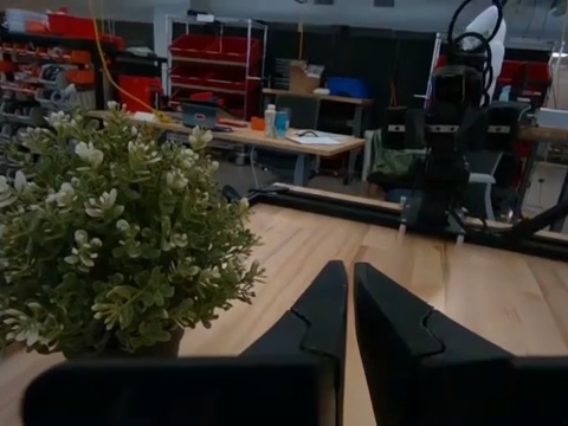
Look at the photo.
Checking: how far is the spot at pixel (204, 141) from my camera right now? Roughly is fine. 10 in
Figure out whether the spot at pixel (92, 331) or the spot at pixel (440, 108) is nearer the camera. The spot at pixel (92, 331)
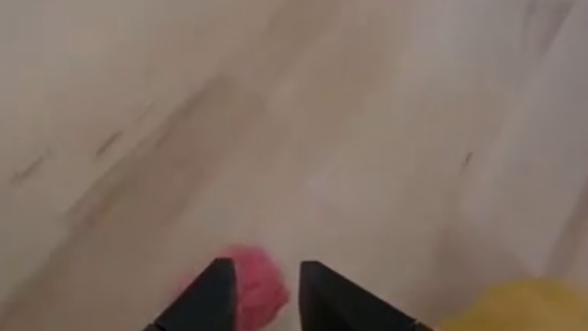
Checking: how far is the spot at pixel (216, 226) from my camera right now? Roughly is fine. 6 in
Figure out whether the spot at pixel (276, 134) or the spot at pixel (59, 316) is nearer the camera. The spot at pixel (59, 316)
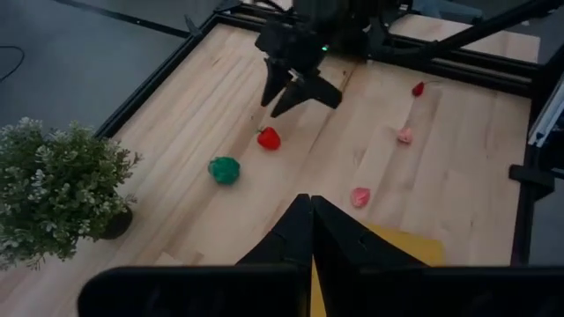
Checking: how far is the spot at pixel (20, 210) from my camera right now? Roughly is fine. 12 in
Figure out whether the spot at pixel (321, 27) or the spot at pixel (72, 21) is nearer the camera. The spot at pixel (321, 27)
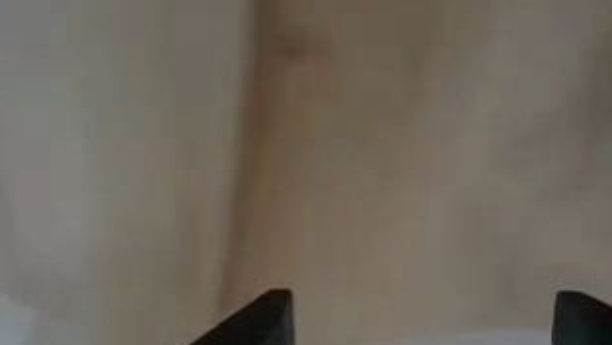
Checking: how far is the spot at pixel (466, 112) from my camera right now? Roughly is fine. 5 in
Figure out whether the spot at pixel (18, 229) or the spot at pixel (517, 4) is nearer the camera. The spot at pixel (517, 4)
